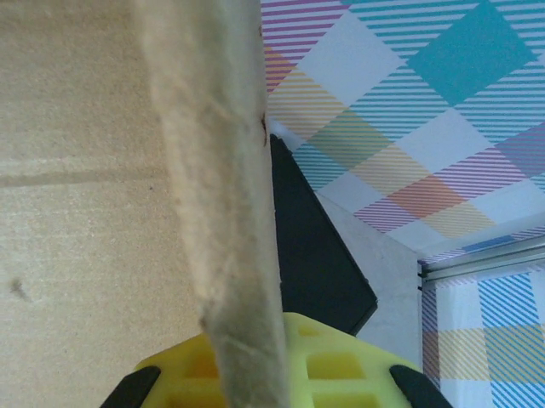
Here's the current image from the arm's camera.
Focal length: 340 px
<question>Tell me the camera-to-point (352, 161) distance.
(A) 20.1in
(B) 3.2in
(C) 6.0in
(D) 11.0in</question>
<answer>A</answer>
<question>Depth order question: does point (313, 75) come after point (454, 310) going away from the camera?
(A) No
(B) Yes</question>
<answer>A</answer>
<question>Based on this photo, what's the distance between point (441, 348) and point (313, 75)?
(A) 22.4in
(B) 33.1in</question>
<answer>A</answer>
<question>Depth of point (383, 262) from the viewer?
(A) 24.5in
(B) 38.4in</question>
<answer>A</answer>
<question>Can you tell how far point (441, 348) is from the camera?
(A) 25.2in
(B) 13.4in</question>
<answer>A</answer>
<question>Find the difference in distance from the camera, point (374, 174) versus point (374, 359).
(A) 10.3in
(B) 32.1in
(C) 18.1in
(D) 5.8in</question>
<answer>C</answer>
